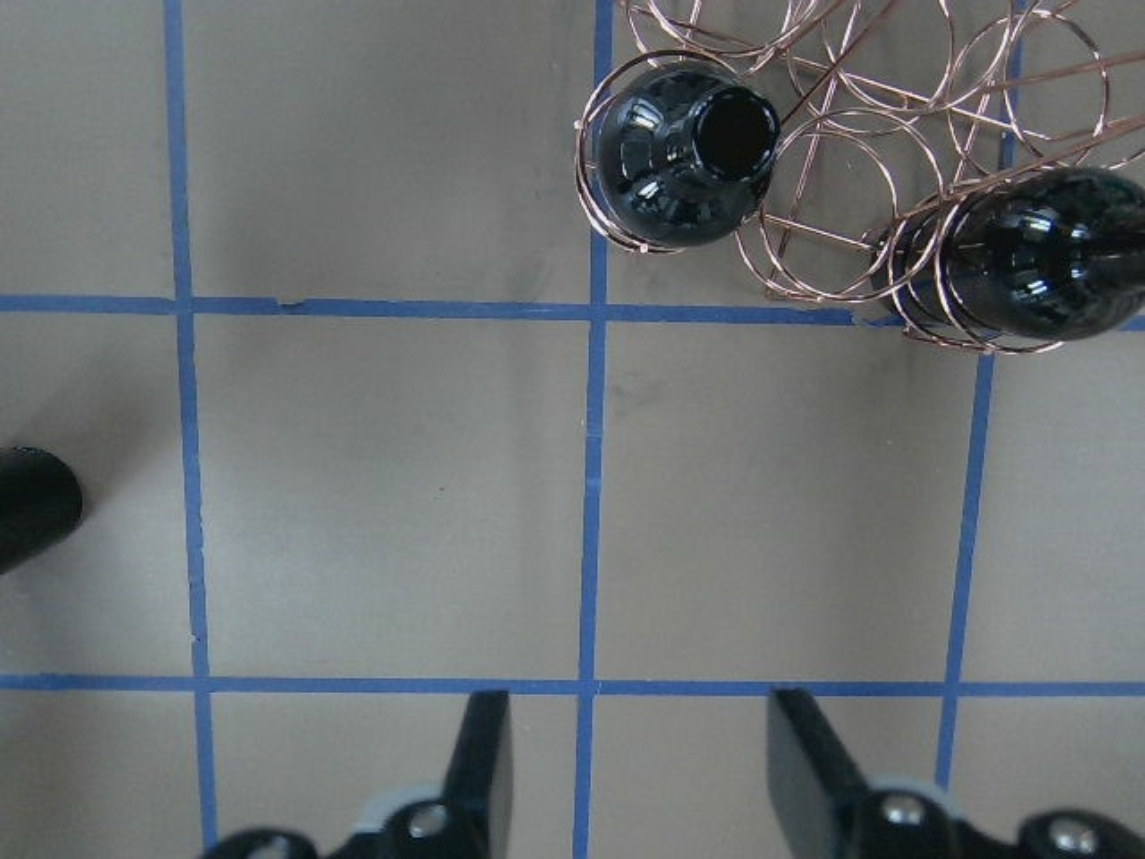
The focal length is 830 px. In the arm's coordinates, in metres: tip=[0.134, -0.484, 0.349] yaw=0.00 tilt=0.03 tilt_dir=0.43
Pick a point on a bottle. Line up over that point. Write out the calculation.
Bottle: at (686, 138)
Going straight down, the gripper lands at: (583, 466)
Error right in the picture ≈ 0.025 m
Error up in the picture ≈ 0.133 m
Picture right, in the arm's axes = (cos(yaw), sin(yaw)) = (cos(0.00), sin(0.00)) = (1.000, 0.000)
Picture up, in the arm's axes = (-sin(yaw), cos(yaw)) = (0.000, 1.000)
Move = error right × picture right + error up × picture up = 0.025 × (1.000, 0.000) + 0.133 × (0.000, 1.000) = (0.025, 0.133) m
Target = tip + move = (0.134, -0.484) + (0.025, 0.133) = (0.159, -0.351) m
Length of the move = √(0.025² + 0.133²) = 0.135 m
Lined up already (within 0.02 m)? 0.135 ≥ 0.02, so no
